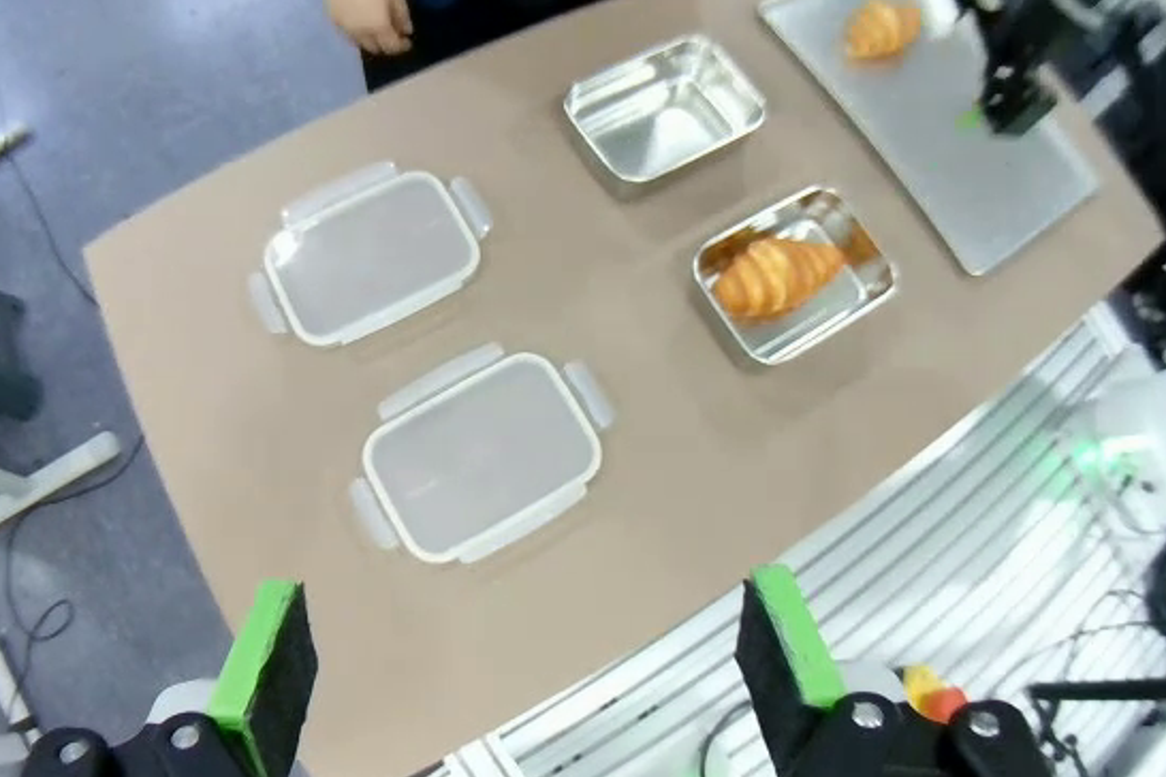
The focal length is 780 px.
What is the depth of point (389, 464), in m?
0.652
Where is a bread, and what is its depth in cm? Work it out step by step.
Location: (771, 276)
Endpoints: (752, 242), (801, 304)
Size in pixels = sqrt((801 - 752)^2 + (304 - 242)^2) = 79 px
True size: about 7.4 cm
Distance from the camera = focal length * true size / size in pixels = 780 * 7.4 / 79 = 73.1 cm
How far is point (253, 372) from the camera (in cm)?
67.1
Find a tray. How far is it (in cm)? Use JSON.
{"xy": [671, 105], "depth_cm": 78.1}
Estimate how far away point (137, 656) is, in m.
1.400
